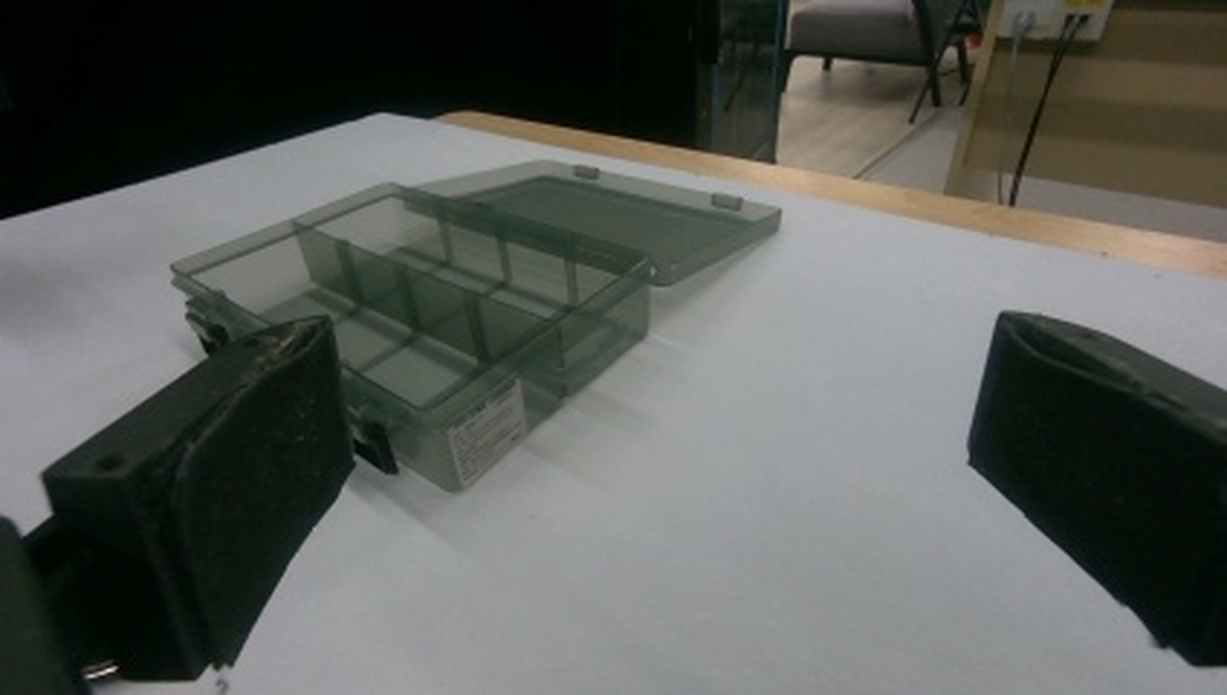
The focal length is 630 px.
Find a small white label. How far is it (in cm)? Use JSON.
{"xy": [493, 430], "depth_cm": 23.0}
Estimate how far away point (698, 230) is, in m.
0.391
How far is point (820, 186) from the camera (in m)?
0.499
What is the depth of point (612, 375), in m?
0.281
